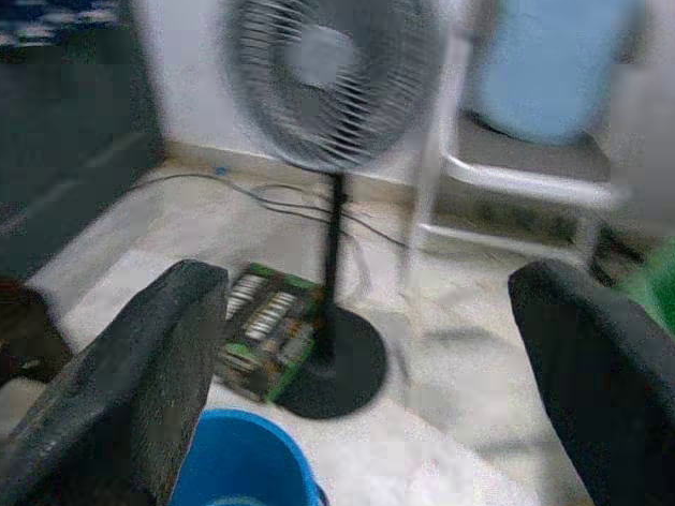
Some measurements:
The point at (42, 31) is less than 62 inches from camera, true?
yes

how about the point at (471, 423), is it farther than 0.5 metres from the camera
yes

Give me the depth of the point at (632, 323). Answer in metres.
approximately 0.070 metres

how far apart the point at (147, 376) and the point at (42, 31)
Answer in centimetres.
approximately 105.9 centimetres

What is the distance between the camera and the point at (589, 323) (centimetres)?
approximately 7.3 centimetres

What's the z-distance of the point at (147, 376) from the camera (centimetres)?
approximately 6.2 centimetres

